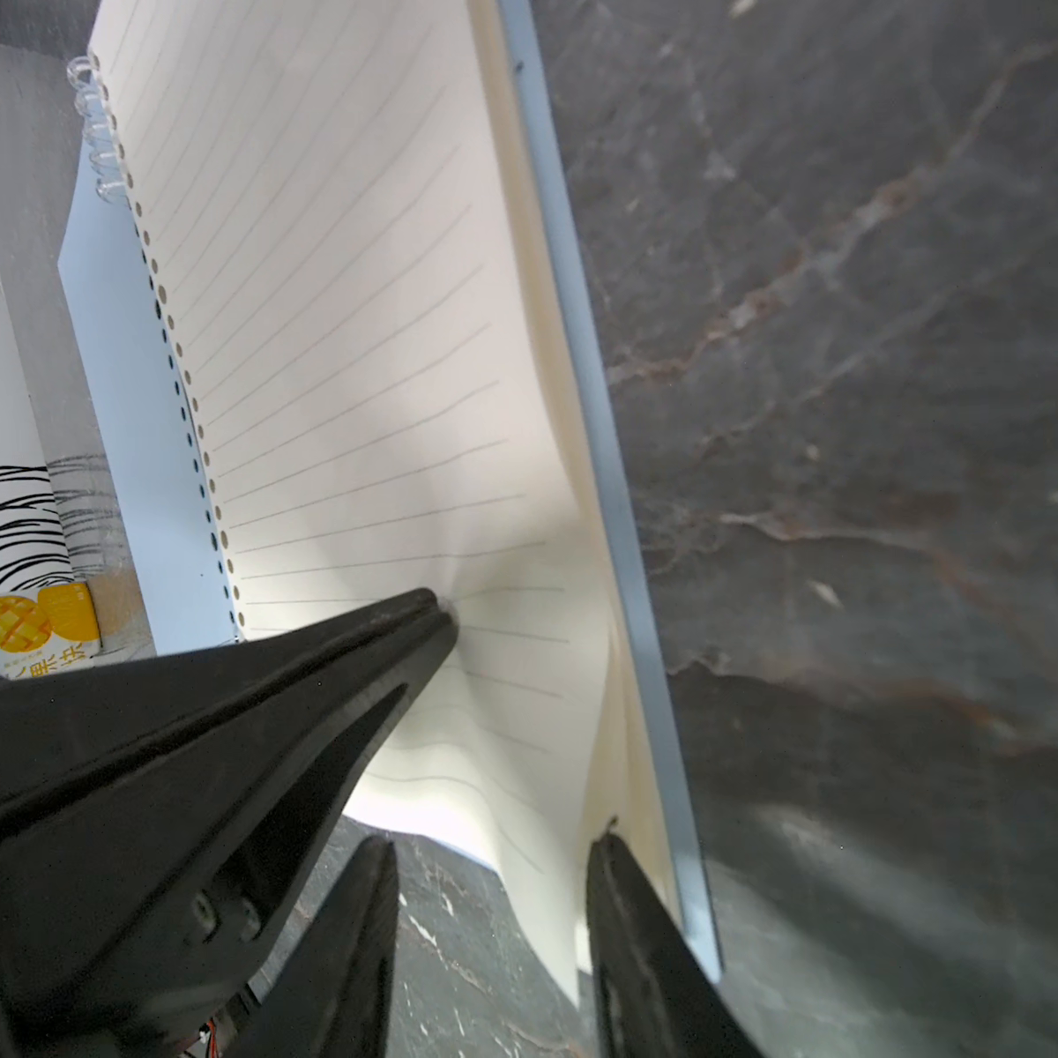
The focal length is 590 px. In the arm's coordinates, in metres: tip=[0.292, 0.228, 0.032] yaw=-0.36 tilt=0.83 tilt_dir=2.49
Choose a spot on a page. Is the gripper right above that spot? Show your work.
Page: pixel (300, 119)
Spot straight below the gripper: (570, 807)
Error right in the image ≈ -0.075 m
Error up in the image ≈ 0.120 m
Image right, in the arm's axes = (cos(yaw), sin(yaw)) = (cos(-0.36), sin(-0.36)) = (0.936, -0.352)
Image up, in the arm's axes = (-sin(yaw), cos(yaw)) = (0.352, 0.936)
Move = error right · image right + error up · image up = -0.075 · (0.936, -0.352) + 0.120 · (0.352, 0.936) = (-0.028, 0.139) m
New position = tip + move = (0.292, 0.228) + (-0.028, 0.139) = (0.264, 0.367) m
Distance to move = √((-0.028)² + 0.139²) = 0.142 m
Lined up (within 0.02 m)? 0.142 ≥ 0.02, so no
